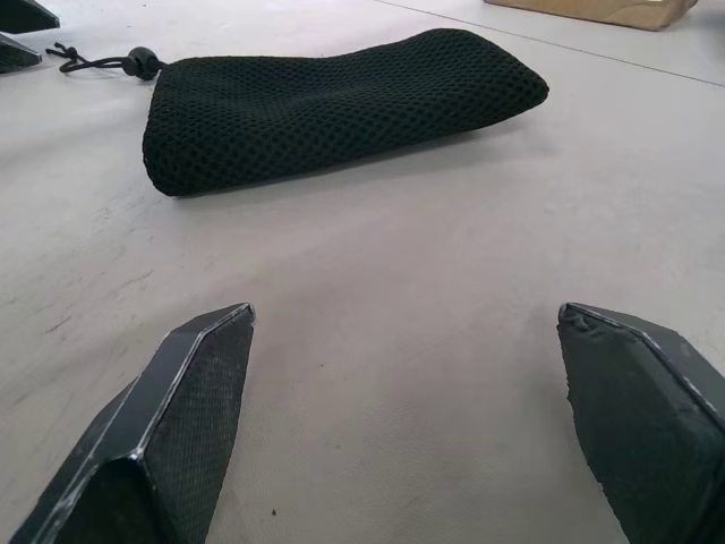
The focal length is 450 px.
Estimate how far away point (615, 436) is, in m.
0.073
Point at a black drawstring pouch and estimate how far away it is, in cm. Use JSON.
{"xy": [235, 121], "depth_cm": 16.1}
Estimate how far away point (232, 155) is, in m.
0.157
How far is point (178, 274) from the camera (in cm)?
13.0
